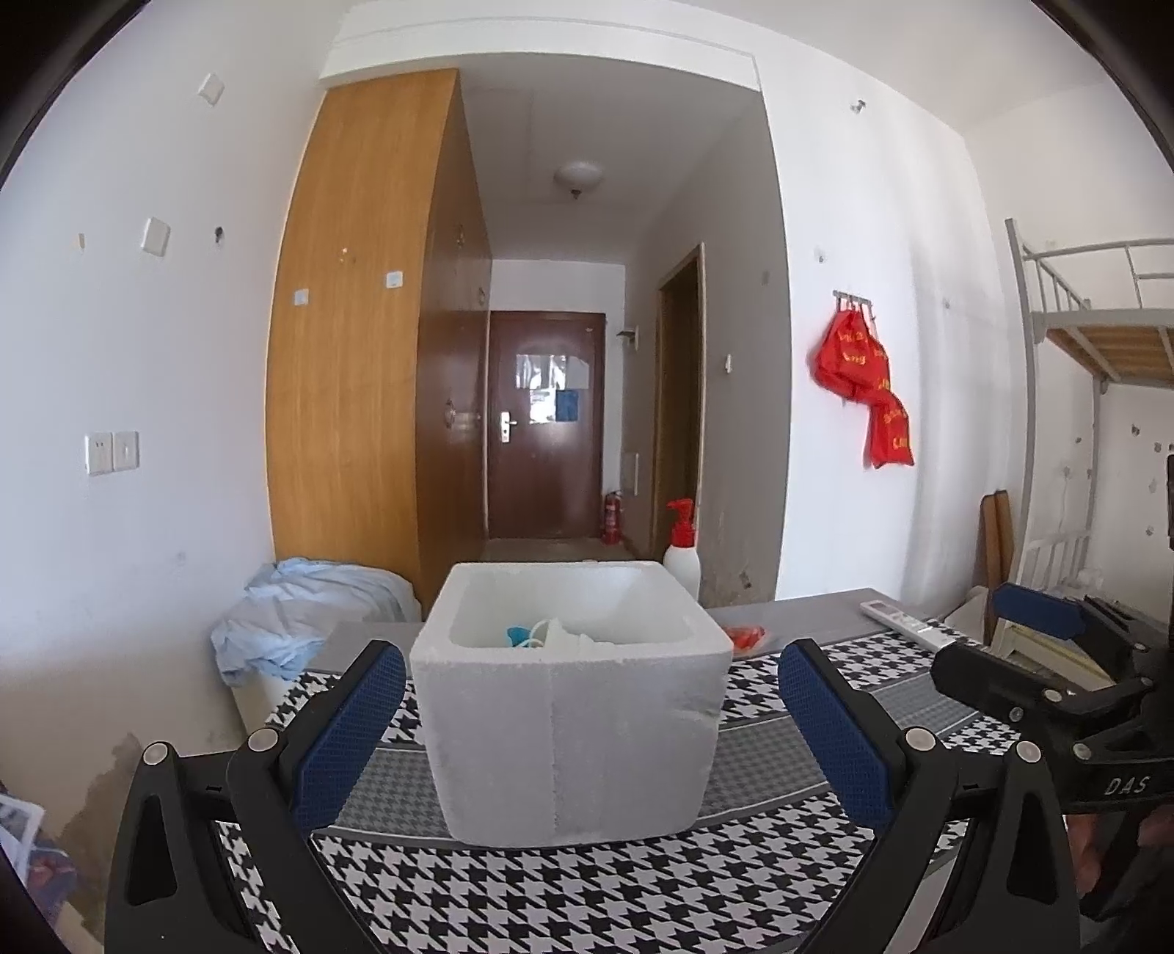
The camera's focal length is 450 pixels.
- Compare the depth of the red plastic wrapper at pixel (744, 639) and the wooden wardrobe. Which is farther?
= wooden wardrobe
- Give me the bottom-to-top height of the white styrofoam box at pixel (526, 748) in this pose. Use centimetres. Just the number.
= 16.2
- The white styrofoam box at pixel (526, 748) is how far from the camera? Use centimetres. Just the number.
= 22.7
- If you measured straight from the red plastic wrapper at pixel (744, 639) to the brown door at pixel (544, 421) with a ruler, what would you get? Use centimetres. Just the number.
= 352.8
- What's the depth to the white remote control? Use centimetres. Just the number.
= 49.6
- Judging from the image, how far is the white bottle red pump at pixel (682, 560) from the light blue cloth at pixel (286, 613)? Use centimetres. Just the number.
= 115.7
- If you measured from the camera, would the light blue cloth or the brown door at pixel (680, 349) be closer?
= light blue cloth
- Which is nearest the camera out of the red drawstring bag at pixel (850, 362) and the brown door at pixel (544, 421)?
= red drawstring bag
